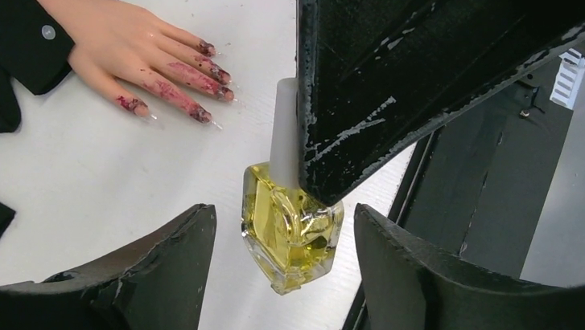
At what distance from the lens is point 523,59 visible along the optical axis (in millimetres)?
72

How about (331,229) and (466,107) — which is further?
(331,229)

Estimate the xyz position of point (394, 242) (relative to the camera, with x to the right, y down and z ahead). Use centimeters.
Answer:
(2.9, 2.2, 10.0)

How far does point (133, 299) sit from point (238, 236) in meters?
0.25

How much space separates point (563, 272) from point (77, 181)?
48.6cm

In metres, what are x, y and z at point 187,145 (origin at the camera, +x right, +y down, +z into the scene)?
(-0.100, -0.018, 0.329)

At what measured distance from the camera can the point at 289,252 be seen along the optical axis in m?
0.11

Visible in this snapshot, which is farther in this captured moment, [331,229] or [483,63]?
[331,229]

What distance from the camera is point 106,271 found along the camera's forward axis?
7.6 cm

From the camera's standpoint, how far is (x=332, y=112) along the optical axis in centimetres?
9.0

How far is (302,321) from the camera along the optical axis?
31.7cm

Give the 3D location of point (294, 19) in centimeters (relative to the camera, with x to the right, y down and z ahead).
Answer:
(0.1, -15.0, 36.1)

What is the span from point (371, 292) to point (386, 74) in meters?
0.07

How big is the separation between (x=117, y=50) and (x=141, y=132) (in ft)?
0.24

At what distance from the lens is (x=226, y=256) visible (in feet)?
1.04

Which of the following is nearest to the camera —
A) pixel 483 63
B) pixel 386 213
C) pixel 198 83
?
pixel 483 63

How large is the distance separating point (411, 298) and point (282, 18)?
0.33 m

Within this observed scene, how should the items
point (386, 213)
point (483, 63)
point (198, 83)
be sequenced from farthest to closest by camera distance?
point (386, 213) → point (198, 83) → point (483, 63)

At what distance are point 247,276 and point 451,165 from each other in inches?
9.12

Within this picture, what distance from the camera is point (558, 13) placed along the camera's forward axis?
0.07 meters

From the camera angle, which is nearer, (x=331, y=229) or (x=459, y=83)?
(x=459, y=83)

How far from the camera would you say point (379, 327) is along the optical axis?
0.360 feet

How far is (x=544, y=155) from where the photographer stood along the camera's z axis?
37.1cm
